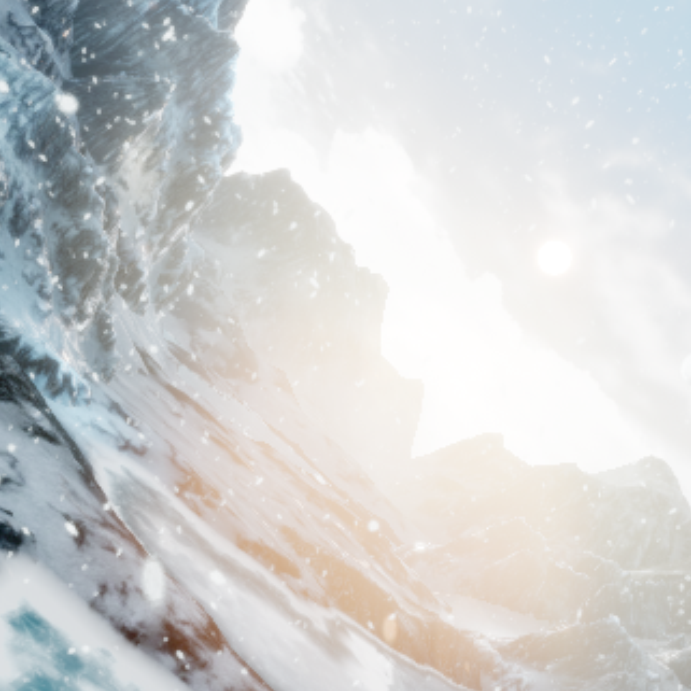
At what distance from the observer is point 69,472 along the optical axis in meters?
12.4

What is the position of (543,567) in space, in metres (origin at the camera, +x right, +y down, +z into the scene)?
(13.19, 14.62, 43.41)

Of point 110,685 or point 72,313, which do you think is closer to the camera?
point 110,685

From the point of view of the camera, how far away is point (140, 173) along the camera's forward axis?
35.5 metres

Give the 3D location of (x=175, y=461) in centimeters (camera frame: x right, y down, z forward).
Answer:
(-420, 307, 1928)

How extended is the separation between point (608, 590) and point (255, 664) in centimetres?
3984

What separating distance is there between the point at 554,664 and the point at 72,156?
1082 inches

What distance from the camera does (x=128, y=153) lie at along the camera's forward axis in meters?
34.0

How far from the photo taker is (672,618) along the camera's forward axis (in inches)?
1827

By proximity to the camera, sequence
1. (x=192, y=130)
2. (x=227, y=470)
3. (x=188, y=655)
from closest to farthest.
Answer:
(x=188, y=655), (x=227, y=470), (x=192, y=130)

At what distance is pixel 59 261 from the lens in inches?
794

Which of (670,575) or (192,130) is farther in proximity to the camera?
(670,575)

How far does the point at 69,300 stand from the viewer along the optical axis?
2004cm

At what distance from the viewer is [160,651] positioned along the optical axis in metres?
9.63

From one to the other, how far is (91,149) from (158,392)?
1199 centimetres

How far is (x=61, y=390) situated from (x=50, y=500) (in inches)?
249

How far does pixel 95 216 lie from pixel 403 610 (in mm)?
16254

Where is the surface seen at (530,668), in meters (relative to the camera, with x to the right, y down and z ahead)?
(8.44, 14.55, 29.75)

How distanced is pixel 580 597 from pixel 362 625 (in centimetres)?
2976

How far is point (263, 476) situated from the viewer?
2957cm

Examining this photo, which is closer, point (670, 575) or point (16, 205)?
point (16, 205)

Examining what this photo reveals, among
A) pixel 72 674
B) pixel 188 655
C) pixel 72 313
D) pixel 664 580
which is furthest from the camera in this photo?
pixel 664 580

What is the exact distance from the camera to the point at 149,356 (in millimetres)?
30259
